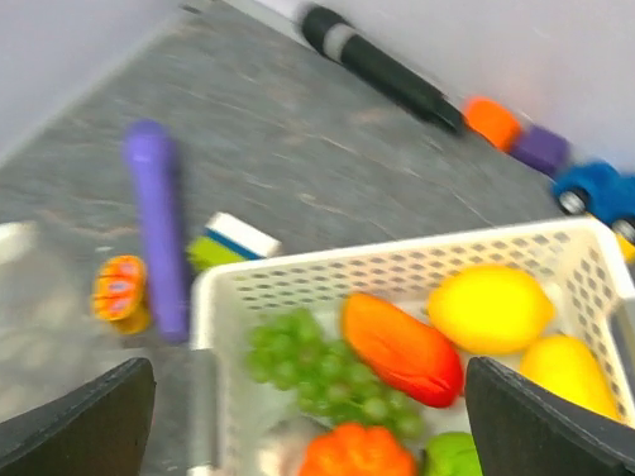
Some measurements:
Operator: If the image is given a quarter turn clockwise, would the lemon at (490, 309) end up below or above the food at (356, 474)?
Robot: below
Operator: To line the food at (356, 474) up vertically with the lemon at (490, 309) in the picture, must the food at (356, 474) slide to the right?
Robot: yes
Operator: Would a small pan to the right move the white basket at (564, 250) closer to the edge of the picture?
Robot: no
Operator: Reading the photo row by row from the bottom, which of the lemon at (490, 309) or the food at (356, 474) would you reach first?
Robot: the food
